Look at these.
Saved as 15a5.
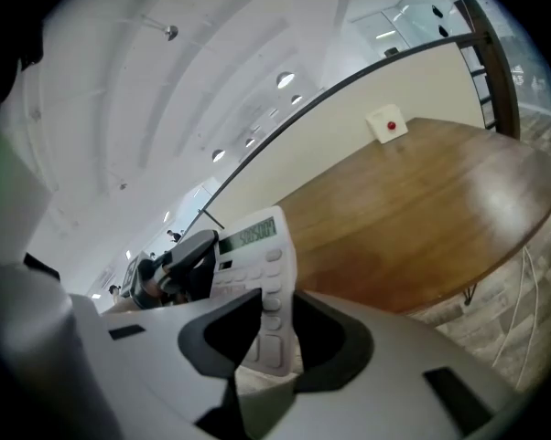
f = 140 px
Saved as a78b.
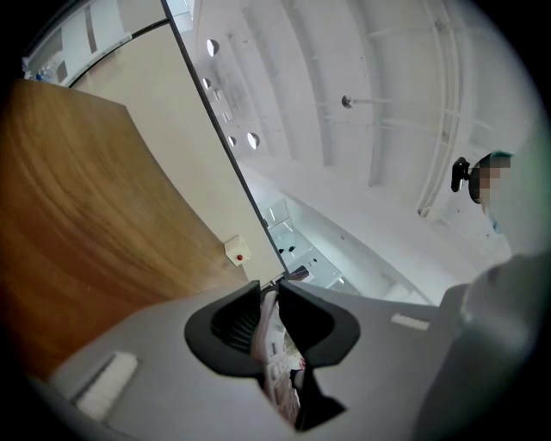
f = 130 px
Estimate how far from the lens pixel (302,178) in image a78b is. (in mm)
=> 3458
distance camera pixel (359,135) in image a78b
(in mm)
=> 2133
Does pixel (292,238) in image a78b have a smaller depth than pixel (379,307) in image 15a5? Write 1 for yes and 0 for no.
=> 0
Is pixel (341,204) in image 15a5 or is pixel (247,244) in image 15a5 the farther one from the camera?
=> pixel (341,204) in image 15a5
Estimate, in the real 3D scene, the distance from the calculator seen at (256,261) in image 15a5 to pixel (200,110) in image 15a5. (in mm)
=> 4776
